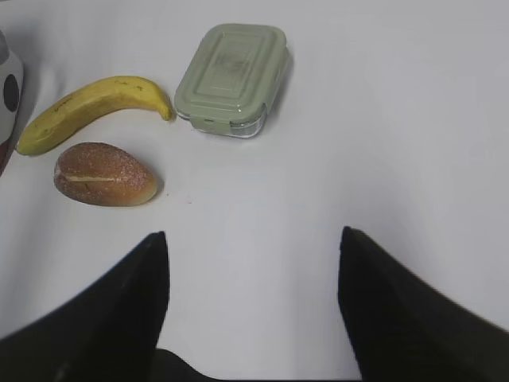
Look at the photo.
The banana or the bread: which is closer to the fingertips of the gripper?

bread

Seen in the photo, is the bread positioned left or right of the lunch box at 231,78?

left

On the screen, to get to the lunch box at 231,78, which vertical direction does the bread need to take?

up

